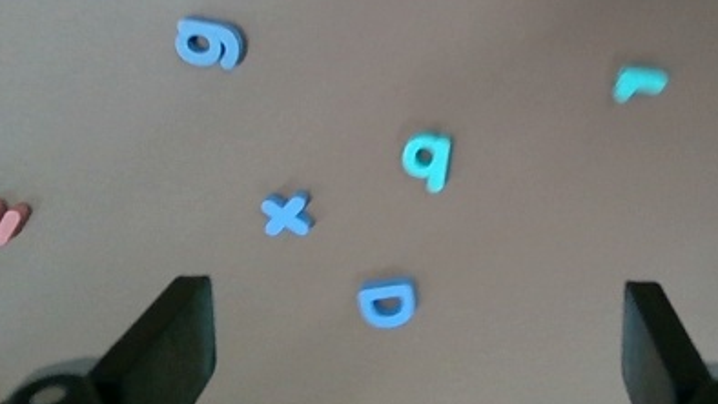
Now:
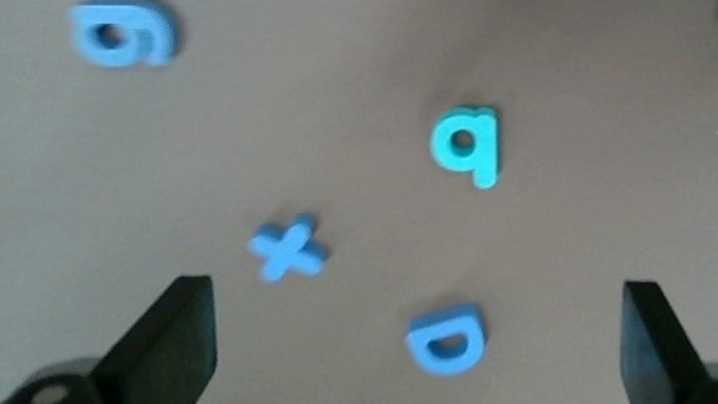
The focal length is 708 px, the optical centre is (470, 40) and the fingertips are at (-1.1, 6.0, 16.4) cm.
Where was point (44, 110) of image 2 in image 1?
[140, 86]
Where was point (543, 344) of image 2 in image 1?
[457, 315]
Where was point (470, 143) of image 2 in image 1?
[429, 158]
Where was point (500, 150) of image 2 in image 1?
[449, 166]
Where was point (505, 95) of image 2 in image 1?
[459, 128]
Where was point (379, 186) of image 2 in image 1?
[360, 179]
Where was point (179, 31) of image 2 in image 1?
[245, 48]
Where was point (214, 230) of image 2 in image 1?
[238, 191]
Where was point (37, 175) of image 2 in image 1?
[123, 131]
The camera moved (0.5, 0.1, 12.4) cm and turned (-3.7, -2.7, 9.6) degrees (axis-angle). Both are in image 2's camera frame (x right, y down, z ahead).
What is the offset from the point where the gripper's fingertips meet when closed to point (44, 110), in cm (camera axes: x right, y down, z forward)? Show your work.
In image 1: (140, 86)
Lens distortion: small
Corrected for the turn = (140, 86) rotated by (3.7, 2.7, -9.6) degrees = (189, 90)
Shift in x = 189 - 44 = 145 px
Pixels from centre = 189 - 470 = -281 px
Depth = (focal length × move right - pixels from centre × move ahead) / shift = (708 × 0.5 - (-281) × 12.4) / 145 = (354 - (-3484.4)) / 145 = 3838.4 / 145 = 26.5 cm
Right of the camera ≈ -16.2 cm
Down from the camera ≈ 2.6 cm
From the fingertips = (right, down, depth) - fingertips = (-16.2, 2.6, 26.5) - (-1.1, 6.0, 16.4) = (-15.1, -3.4, 10.1) cm
Would the fingertips close on that exact spot? no
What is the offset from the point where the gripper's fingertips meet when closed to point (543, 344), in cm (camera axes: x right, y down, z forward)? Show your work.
In image 1: (457, 315)
Lens distortion: small
Corrected for the turn = (457, 315) rotated by (3.7, 2.7, -9.6) degrees = (531, 260)
Shift in y = 260 - 344 = -84 px
Pixels from centre = 260 - 40 = 220 px
Depth = (focal length × move down - pixels from centre × move ahead) / shift = (708 × 0.1 - 220 × 12.4) / (-84) = (70.8 - 2728) / (-84) = -2657.2 / (-84) = 31.6 cm
Right of the camera = (x - centre x) × depth / focal length = (543 - 470) × 31.6 / 708 = 3.3 cm
Down from the camera = (y - centre y) × depth / focal length = (344 - 40) × 31.6 / 708 = 13.6 cm
From the fingertips = (right, down, depth) - fingertips = (3.3, 13.6, 31.6) - (-1.1, 6.0, 16.4) = (4.4, 7.6, 15.2) cm
Would the fingertips close on that exact spot? no
